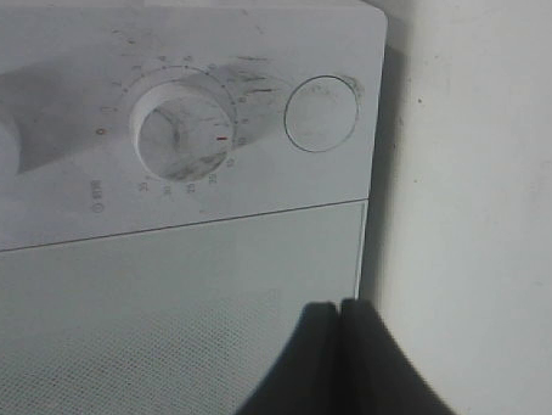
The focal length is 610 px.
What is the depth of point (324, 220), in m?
0.295
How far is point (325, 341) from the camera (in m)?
0.098
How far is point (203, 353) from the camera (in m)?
0.299
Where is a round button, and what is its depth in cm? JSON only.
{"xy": [320, 119], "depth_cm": 27.0}
